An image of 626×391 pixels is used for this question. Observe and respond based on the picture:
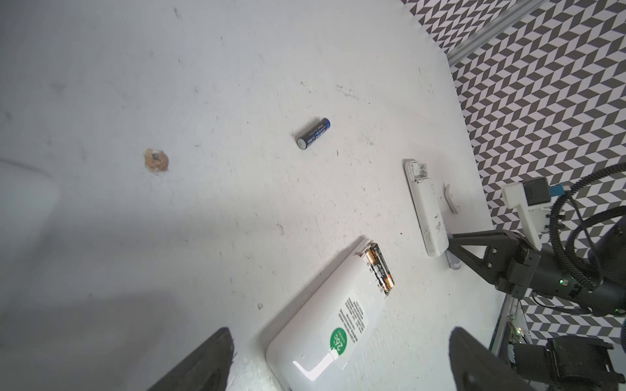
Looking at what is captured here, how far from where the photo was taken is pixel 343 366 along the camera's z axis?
15.0 cm

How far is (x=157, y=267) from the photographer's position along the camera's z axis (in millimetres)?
106

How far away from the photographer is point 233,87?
15.7cm

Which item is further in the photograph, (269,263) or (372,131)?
(372,131)

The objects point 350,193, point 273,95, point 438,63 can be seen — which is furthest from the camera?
point 438,63

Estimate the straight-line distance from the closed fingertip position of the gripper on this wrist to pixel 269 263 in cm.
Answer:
7.1

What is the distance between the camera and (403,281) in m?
0.253

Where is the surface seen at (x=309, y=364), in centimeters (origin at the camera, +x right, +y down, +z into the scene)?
(-1.7, 8.5, 13.2)

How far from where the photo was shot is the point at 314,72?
0.742 ft

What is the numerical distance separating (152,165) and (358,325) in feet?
0.528

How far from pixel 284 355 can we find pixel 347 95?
252mm

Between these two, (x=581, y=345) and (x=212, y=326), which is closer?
(x=212, y=326)

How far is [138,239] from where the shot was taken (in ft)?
0.340

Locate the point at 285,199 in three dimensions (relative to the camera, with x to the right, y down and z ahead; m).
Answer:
(-0.039, -0.010, 0.166)

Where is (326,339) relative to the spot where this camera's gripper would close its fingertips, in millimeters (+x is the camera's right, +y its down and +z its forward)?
(-7, 26, 50)

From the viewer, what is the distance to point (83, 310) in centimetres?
8.7

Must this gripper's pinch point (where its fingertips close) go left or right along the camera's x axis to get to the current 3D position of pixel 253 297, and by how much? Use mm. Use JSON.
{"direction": "left", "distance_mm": 51}

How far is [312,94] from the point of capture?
0.216 metres

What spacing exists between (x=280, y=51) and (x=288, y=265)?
17.7 cm

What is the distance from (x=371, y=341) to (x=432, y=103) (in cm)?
48.8

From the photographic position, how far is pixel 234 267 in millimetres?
130

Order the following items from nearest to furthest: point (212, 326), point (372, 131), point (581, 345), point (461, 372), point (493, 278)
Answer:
1. point (461, 372)
2. point (212, 326)
3. point (372, 131)
4. point (493, 278)
5. point (581, 345)

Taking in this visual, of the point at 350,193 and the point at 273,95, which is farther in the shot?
the point at 350,193

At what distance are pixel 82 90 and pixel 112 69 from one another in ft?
0.058

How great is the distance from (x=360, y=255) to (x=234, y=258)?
0.344 ft

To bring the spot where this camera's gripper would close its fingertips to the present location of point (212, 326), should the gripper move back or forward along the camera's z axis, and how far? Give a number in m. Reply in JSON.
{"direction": "forward", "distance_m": 0.022}

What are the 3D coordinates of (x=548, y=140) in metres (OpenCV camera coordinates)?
(0.588, -0.197, 0.616)
